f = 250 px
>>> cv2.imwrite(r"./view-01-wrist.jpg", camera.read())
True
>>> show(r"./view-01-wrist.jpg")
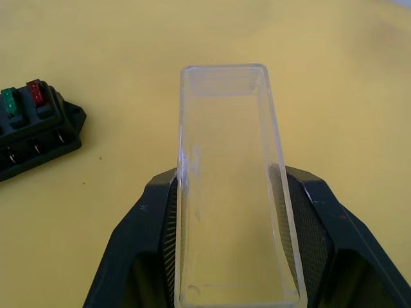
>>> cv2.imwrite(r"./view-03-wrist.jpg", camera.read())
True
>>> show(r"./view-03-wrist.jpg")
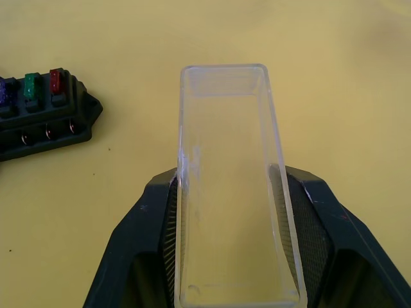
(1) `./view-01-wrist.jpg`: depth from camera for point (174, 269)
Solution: 68 mm
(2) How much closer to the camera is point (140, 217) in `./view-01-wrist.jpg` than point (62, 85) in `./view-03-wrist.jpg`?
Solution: 85 mm
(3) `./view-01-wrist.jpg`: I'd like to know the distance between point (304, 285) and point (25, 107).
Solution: 166 mm
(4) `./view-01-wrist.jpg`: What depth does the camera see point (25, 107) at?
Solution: 147 mm
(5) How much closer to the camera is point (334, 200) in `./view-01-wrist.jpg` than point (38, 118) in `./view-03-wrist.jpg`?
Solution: 78 mm
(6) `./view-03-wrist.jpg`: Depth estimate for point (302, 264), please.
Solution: 69 mm
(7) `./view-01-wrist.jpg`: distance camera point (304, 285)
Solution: 66 mm
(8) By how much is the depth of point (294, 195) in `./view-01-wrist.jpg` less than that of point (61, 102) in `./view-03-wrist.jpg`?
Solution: 66 mm
